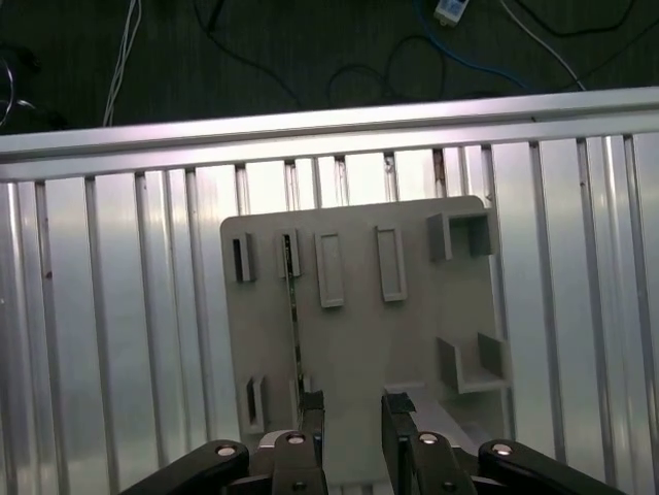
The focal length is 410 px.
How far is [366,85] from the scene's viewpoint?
115.3cm

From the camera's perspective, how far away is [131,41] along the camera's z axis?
3.767 feet

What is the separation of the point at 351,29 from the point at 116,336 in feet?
3.647

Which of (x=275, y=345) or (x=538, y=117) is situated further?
(x=538, y=117)

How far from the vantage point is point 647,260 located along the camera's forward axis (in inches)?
12.97

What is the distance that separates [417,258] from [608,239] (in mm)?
161

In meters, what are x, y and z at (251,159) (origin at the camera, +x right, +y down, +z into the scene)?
(-0.062, -0.074, 0.324)

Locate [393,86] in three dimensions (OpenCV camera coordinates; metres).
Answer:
(0.184, -0.474, 1.157)

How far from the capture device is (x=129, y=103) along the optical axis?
45.05 inches

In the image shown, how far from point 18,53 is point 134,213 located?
1.197 m

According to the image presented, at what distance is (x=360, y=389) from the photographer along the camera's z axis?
12.44 inches

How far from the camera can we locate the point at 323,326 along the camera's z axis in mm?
315

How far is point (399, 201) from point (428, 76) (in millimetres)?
989

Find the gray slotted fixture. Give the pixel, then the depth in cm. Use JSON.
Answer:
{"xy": [412, 310], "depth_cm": 31.7}

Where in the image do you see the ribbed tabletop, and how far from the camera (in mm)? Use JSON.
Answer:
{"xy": [125, 310], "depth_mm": 321}

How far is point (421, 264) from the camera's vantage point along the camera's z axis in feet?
1.042

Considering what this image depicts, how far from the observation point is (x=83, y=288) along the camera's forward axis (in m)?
0.321

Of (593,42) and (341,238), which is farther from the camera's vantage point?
(593,42)

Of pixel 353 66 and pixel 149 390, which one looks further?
pixel 353 66
